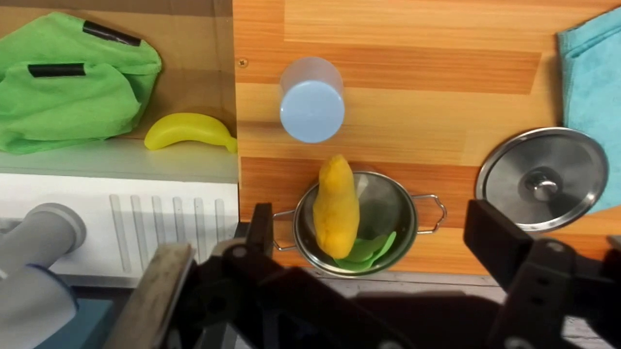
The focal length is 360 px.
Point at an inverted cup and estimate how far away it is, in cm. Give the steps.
Pixel: (312, 111)
Endpoints: (281, 100), (343, 100)
Size in the image = 343 - 281 = 62 px
Physical size ≈ 3.6 cm
Distance = focal length * physical size / size in the image = 360 * 3.6 / 62 = 20.9 cm
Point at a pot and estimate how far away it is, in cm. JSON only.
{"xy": [383, 203], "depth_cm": 29.0}
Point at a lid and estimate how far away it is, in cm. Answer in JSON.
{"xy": [543, 165], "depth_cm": 28.5}
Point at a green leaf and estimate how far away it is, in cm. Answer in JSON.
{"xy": [366, 254], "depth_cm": 28.0}
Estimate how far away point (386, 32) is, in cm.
25.3
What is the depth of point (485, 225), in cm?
13.7
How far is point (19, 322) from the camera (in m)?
0.17
